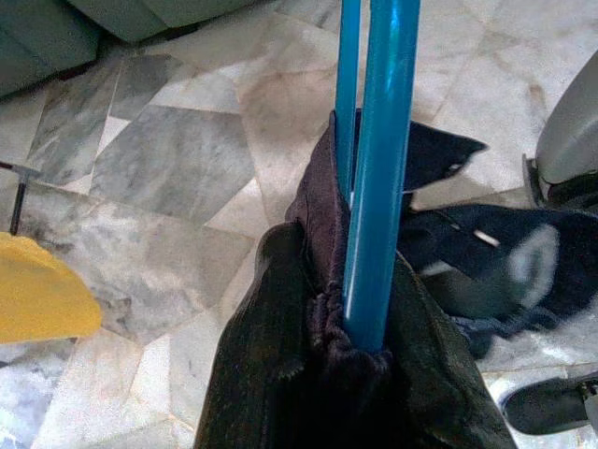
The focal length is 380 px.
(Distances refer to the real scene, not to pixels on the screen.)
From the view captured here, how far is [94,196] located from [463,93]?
972mm

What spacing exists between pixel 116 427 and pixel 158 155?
2.148 feet

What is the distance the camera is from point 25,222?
43.14 inches

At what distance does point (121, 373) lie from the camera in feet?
2.763

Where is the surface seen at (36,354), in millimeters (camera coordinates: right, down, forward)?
(-666, 329, 937)

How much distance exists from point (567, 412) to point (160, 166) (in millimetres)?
982

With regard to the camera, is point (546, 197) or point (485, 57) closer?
point (546, 197)

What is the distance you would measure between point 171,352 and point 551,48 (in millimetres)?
1030

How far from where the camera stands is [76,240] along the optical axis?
1.009m

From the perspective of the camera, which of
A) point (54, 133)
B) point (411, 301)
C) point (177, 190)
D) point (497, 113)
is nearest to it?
point (411, 301)

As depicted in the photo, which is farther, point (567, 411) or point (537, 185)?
point (567, 411)

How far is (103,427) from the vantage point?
81.5cm

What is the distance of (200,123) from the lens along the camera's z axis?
997mm

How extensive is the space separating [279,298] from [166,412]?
856mm

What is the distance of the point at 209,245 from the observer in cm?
87.1

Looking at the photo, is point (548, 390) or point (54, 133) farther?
point (54, 133)

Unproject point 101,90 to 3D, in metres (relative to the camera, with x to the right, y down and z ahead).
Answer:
(-0.629, -0.417, 1.171)

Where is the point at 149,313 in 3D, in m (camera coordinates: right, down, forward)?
(-0.351, 0.209, 0.866)

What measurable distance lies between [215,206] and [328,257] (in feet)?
2.805

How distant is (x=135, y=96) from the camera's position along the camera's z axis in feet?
3.639

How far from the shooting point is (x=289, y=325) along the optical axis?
0.060 meters

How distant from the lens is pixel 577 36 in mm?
762

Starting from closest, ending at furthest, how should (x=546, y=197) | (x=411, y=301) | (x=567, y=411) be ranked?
(x=411, y=301) < (x=546, y=197) < (x=567, y=411)
